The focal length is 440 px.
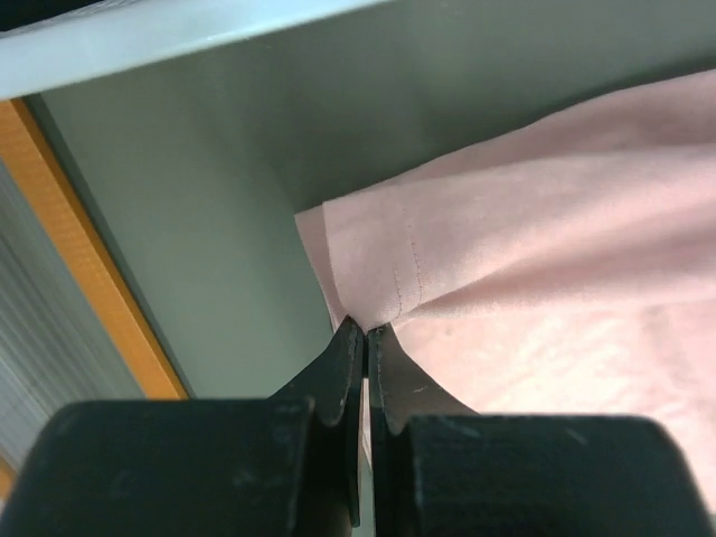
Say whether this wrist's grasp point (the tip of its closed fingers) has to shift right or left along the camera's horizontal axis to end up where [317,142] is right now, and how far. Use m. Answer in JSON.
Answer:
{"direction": "left", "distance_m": 0.025}

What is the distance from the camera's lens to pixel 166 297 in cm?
26.7

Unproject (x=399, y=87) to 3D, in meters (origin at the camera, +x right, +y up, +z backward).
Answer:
(0.017, 0.088, -0.210)

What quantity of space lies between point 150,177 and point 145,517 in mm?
238

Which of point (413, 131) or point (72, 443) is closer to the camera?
point (72, 443)

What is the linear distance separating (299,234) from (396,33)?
0.11 meters

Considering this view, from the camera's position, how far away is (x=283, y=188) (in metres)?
0.23

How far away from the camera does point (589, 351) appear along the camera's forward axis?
0.890 ft

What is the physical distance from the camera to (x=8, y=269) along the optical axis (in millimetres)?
261

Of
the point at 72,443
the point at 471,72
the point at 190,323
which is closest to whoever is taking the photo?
the point at 72,443

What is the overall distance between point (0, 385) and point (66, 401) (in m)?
0.04

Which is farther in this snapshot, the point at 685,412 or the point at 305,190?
the point at 685,412

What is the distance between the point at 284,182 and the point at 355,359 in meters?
0.15

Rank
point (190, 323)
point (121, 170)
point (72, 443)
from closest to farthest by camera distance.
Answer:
point (72, 443) < point (121, 170) < point (190, 323)

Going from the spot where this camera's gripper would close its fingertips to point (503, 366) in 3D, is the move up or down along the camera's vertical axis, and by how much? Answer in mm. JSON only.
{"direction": "down", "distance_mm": 43}

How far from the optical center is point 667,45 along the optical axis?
197 mm

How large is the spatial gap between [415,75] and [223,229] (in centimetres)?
13.2

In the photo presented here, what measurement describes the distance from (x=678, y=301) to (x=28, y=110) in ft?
1.18

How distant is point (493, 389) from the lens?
28.8 cm

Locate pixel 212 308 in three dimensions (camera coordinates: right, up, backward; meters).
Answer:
(-0.094, -0.024, -0.270)

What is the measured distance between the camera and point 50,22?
4.67 inches

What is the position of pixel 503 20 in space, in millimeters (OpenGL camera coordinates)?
(63, 112, -196)

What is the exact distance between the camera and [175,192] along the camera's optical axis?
23.8 cm

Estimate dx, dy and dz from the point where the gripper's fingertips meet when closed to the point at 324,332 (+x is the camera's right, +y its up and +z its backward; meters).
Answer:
(-0.025, -0.021, -0.126)

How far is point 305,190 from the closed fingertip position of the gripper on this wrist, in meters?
0.11

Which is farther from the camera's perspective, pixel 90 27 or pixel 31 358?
pixel 31 358

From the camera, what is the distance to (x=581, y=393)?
286 mm
